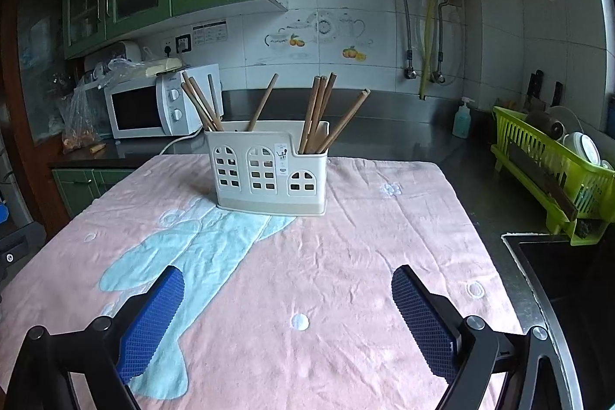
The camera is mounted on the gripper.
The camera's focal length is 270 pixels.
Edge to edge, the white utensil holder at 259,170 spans 19.1 cm.
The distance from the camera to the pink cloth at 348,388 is 19.7 cm.
